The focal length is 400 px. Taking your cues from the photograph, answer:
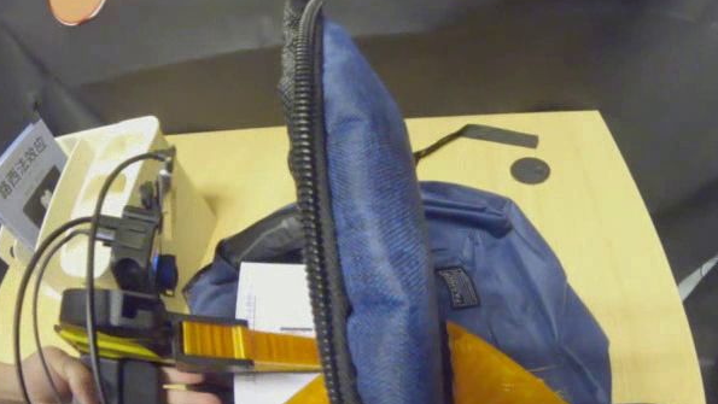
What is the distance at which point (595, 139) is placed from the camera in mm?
487

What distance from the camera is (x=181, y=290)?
1.479ft

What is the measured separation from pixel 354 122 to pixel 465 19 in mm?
484

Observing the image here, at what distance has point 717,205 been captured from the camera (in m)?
0.531

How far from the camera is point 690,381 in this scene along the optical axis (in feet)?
0.744

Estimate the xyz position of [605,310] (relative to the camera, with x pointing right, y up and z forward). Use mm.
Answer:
(230, -122, 315)

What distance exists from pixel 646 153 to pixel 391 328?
0.664 m

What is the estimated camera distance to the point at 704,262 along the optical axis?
651 millimetres

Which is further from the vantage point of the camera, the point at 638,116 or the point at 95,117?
the point at 95,117

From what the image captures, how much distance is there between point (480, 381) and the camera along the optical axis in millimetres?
98

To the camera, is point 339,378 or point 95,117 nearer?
point 339,378

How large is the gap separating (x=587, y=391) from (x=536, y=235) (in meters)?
0.186

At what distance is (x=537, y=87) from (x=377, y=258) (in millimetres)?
558

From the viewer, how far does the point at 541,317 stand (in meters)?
0.304

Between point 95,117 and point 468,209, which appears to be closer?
point 468,209

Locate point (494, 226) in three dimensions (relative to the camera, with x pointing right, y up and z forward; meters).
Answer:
(0.138, -0.028, 0.392)

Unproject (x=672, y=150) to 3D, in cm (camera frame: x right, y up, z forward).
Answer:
(51.1, 9.5, 50.3)

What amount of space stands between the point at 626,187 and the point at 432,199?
24.8 cm

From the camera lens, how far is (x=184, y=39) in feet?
2.016

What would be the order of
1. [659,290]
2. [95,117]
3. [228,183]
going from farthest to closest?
[95,117] > [228,183] > [659,290]

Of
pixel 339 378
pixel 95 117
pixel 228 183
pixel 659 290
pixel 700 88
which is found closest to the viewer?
pixel 339 378

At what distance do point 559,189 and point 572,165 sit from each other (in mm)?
53

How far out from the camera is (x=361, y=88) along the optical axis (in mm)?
90
